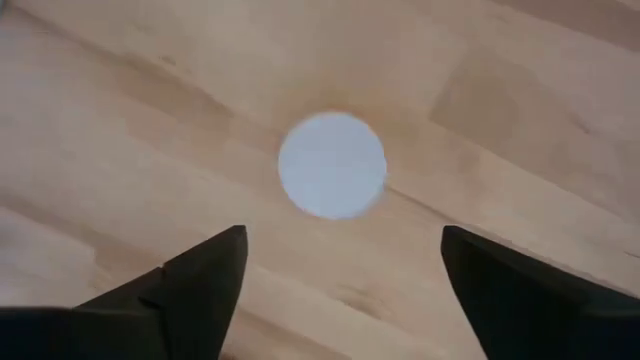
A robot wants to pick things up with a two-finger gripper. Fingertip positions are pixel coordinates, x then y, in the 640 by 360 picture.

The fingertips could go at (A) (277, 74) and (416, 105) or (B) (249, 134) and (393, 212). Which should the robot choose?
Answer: B

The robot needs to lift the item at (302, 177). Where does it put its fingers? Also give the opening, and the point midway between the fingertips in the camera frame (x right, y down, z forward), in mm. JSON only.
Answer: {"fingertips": [[268, 140], [401, 165]], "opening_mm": 67, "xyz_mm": [9, -15, 161]}

